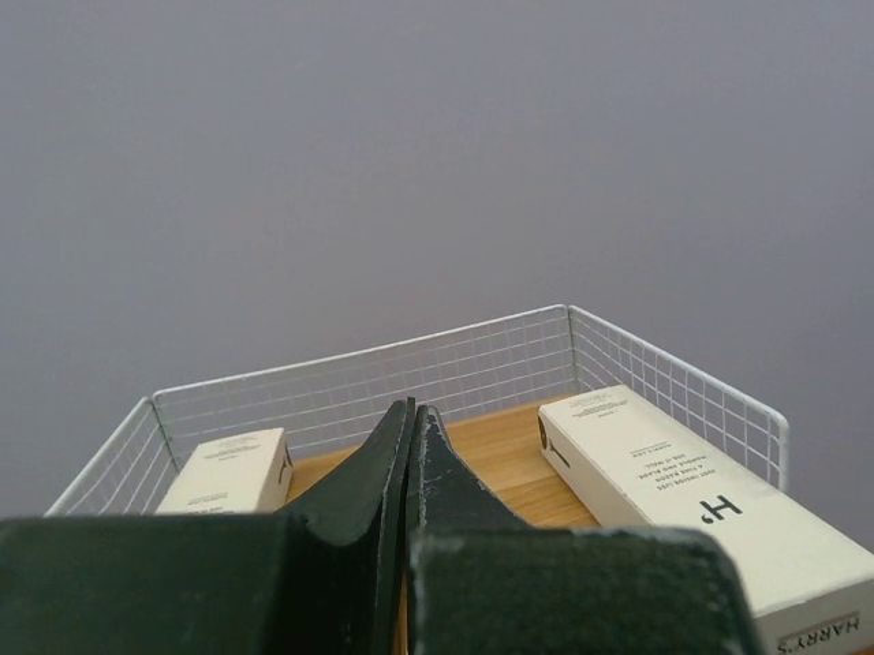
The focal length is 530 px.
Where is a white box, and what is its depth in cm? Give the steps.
Location: (238, 474)
Endpoints: (181, 473), (291, 470)
Size in pixels = √((291 − 181)² + (473 − 470)²) = 110 px
Physical size ≈ 6.2 cm
Depth = focal length × physical size ÷ size in pixels = 530 × 6.2 ÷ 110 = 29.9 cm
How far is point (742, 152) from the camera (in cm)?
45.3
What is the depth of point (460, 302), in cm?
43.8
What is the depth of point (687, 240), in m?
0.466
